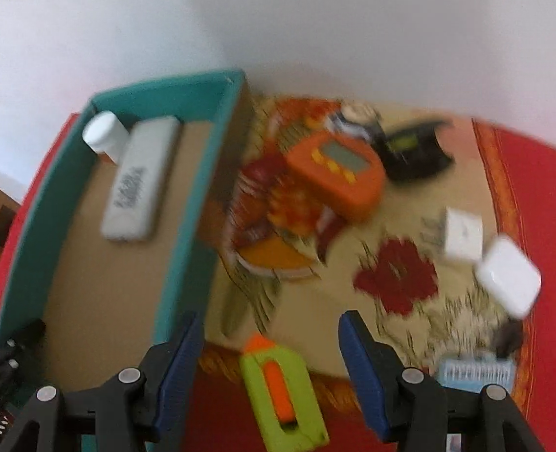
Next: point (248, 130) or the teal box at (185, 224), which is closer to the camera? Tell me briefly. The teal box at (185, 224), by the look of it.
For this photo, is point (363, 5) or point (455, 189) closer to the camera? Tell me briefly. Point (363, 5) is in front.
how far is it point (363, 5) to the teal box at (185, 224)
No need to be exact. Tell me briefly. About 205 millimeters, straight-line.
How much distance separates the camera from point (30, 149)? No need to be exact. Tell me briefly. The camera is 459 millimeters from point (30, 149).
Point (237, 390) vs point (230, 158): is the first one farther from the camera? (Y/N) N
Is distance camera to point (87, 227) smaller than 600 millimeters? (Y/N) Y
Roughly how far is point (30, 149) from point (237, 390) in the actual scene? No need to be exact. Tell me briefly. approx 632 millimeters
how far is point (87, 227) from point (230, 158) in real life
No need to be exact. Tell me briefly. Approximately 160 millimeters.
